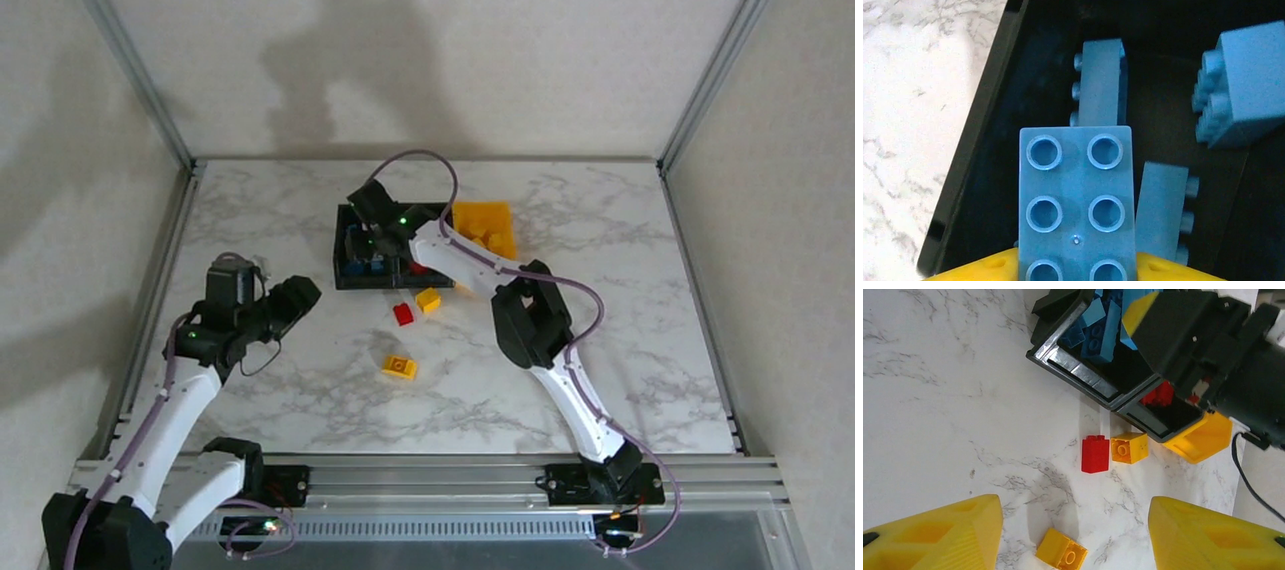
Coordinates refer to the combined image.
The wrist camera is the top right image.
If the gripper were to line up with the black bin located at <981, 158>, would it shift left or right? left
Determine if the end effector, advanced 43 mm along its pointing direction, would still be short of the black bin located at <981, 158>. no
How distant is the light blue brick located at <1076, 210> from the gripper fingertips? 2.6 cm
